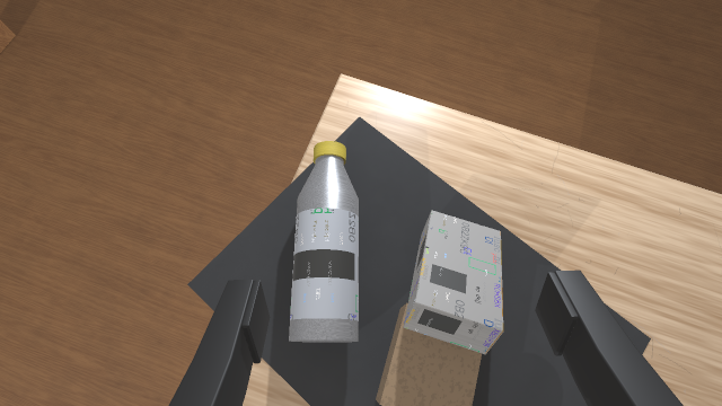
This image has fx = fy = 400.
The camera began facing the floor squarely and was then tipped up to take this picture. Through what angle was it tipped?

21°

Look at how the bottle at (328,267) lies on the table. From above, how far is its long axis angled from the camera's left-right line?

90°

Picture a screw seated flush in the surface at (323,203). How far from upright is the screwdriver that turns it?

7°

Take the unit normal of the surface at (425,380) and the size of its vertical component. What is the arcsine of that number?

90°

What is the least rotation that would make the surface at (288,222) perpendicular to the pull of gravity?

0°

